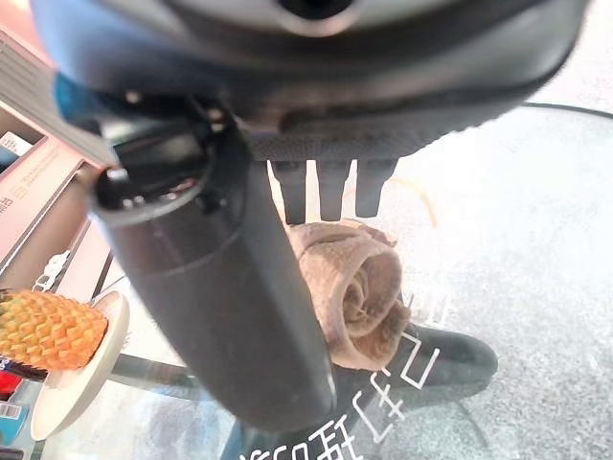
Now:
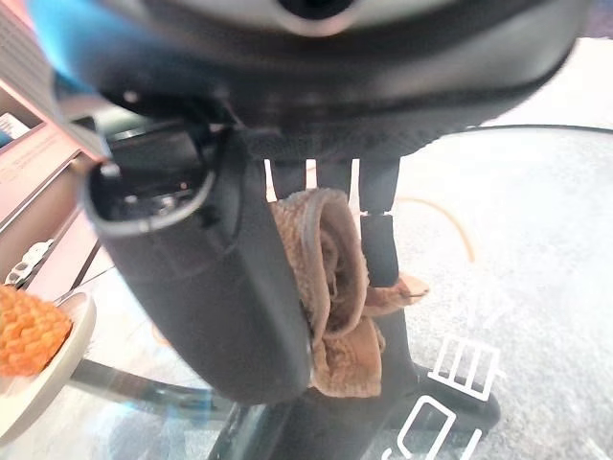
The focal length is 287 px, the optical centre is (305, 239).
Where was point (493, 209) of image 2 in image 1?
[485, 176]
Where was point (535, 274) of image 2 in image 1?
[527, 234]
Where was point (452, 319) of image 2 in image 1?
[452, 284]
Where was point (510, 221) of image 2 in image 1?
[502, 187]
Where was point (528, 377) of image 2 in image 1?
[523, 329]
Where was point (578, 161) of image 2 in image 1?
[564, 121]
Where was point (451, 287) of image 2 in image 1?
[449, 255]
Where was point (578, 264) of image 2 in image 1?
[567, 221]
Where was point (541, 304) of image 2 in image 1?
[533, 261]
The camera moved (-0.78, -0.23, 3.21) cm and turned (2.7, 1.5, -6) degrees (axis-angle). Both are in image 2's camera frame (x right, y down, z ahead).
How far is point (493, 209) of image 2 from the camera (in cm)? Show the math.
In image 1: (485, 176)
Lens distortion: small
Without the rotation = (485, 176) rotated by (-2.7, -1.5, 6) degrees = (478, 209)
Shift in x = 478 − 493 = -15 px
Pixels from centre = 478 − 305 = 173 px
Depth = (focal length × move right − pixels from centre × move ahead) / shift = (287 × (-0.78) − 173 × 3.21) / (-15) = (-223.86 − 555.33) / (-15) = -779.19 / (-15) = 51.9 cm
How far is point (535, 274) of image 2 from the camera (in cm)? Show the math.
In image 1: (527, 234)
Lens distortion: small
Without the rotation = (527, 234) rotated by (-2.7, -1.5, 6) degrees = (514, 270)
Shift in x = 514 − 535 = -21 px
Pixels from centre = 514 − 305 = 209 px
Depth = (focal length × move right − pixels from centre × move ahead) / shift = (287 × (-0.78) − 209 × 3.21) / (-21) = (-223.86 − 670.89) / (-21) = -894.75 / (-21) = 42.6 cm
